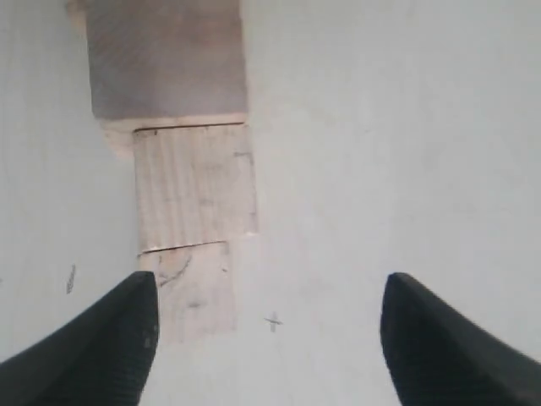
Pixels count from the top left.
When the surface at [154, 192] and the surface at [99, 314] are compared by distance to the camera, the closer is the surface at [99, 314].
Checking the smallest cube at [196, 290] against the surface at [136, 322], the one with less depth is the surface at [136, 322].
The surface at [505, 320] appears at a camera distance of 25 cm.
